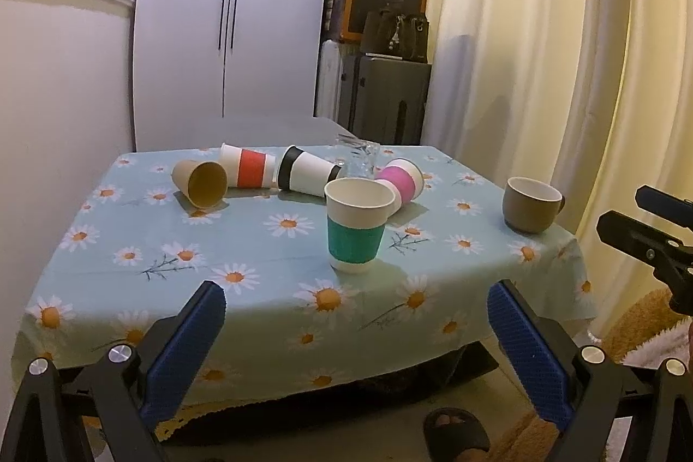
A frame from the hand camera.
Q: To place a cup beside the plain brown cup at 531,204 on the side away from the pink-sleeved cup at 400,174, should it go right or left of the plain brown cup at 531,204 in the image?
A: Right
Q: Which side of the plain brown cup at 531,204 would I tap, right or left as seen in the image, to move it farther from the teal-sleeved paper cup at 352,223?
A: Left
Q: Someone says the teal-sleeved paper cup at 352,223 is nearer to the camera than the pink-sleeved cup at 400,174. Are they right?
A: Yes
